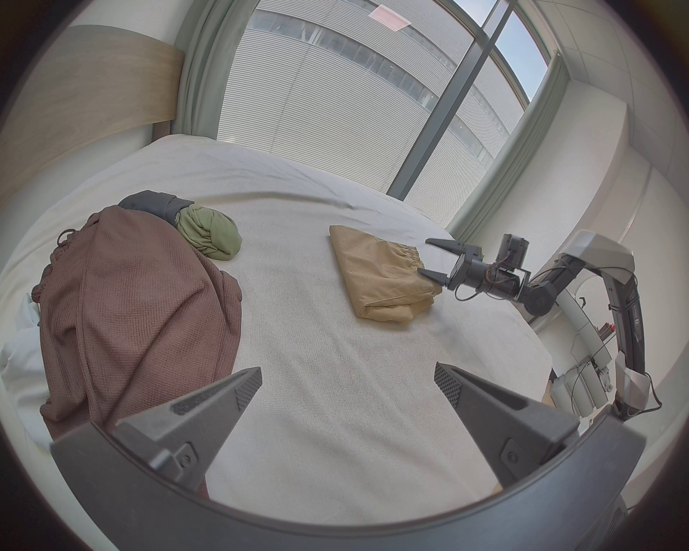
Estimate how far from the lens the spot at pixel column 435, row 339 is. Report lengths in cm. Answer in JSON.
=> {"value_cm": 35.9}
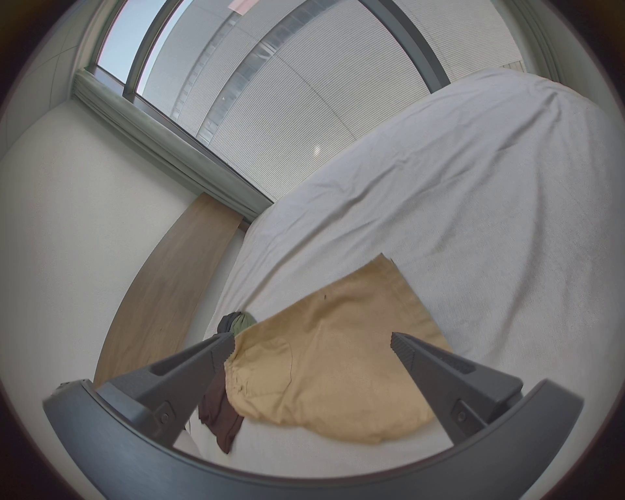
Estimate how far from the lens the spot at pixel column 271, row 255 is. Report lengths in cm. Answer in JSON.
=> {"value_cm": 68.8}
